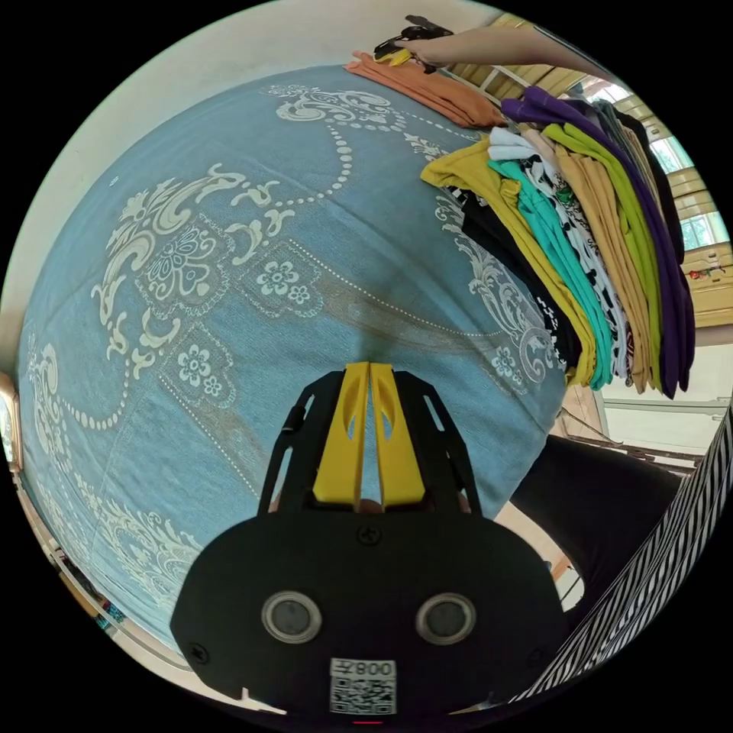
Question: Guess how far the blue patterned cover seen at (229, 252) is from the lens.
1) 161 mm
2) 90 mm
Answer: 1

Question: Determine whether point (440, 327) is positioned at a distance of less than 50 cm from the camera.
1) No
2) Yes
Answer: 2

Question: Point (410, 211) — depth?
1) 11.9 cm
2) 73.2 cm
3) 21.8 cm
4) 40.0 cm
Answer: 3

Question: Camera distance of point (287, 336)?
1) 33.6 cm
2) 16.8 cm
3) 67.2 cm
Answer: 2

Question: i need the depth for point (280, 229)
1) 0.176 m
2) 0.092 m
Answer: 1

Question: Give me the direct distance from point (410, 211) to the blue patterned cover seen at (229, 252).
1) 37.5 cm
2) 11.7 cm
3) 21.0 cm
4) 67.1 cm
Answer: 3

